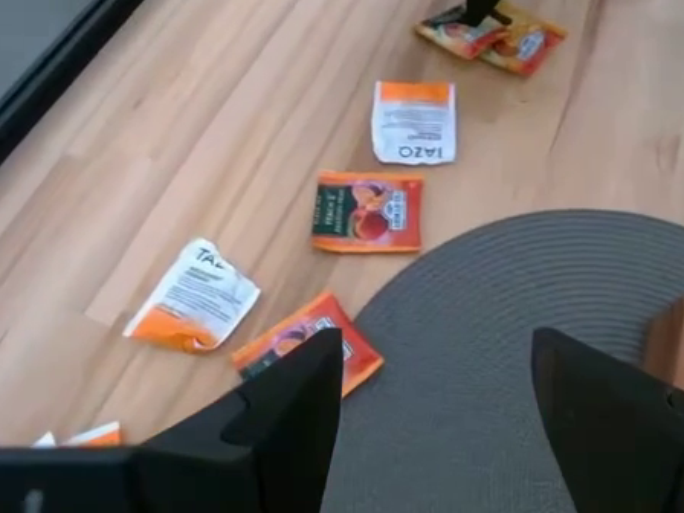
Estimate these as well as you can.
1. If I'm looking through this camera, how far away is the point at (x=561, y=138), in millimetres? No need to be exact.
365
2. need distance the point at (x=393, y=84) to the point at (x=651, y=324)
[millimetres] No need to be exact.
261
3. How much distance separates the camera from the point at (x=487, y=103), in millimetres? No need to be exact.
387
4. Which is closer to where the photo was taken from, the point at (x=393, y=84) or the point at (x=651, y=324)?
point at (x=651, y=324)
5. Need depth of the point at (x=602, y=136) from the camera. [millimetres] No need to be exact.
362
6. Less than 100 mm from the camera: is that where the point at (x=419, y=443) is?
No.
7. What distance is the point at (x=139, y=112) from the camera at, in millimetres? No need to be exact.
417
